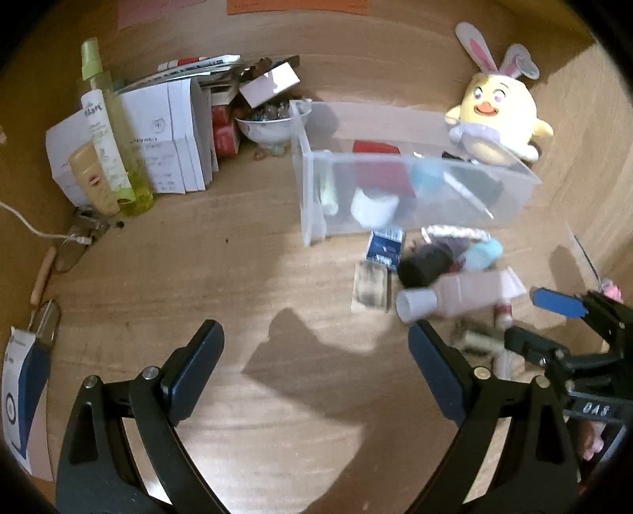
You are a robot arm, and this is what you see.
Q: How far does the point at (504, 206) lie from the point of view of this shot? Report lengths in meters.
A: 0.198 m
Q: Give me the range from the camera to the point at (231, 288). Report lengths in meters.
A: 0.171 m
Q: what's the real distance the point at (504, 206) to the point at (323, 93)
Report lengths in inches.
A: 12.2 in
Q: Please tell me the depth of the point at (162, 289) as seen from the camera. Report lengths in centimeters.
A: 16.7 cm
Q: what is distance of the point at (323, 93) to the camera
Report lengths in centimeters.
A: 32.7 cm
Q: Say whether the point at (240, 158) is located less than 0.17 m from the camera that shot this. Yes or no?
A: no
